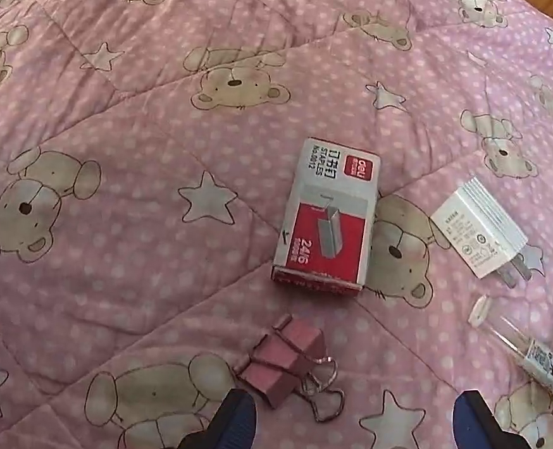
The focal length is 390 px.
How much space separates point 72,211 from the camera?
0.534 feet

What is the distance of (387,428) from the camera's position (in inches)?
5.36

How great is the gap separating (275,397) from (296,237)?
0.063m

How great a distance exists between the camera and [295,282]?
0.157 meters

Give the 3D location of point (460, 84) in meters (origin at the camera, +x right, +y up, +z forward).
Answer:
(0.129, 0.110, 0.253)

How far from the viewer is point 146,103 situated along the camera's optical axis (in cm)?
19.9

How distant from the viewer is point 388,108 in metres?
0.224

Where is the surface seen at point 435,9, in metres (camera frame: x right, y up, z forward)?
(0.126, 0.197, 0.286)

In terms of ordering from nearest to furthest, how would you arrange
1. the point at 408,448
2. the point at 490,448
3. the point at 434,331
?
the point at 490,448, the point at 408,448, the point at 434,331

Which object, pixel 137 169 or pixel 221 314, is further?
pixel 137 169

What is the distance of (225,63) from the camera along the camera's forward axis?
0.726 ft

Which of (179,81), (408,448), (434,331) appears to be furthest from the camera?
(179,81)

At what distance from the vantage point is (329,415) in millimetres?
137

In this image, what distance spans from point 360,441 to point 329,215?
0.094m

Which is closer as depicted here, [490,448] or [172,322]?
[490,448]

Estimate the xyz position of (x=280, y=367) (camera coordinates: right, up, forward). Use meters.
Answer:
(0.001, -0.054, 0.141)

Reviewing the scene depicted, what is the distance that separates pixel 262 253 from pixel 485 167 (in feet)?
0.504

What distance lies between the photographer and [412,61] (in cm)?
25.2

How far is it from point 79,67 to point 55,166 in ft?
0.241

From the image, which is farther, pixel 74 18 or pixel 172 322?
pixel 74 18

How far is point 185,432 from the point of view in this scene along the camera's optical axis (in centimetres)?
12.7

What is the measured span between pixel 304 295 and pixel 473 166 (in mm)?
139

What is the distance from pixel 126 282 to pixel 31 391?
6.1cm
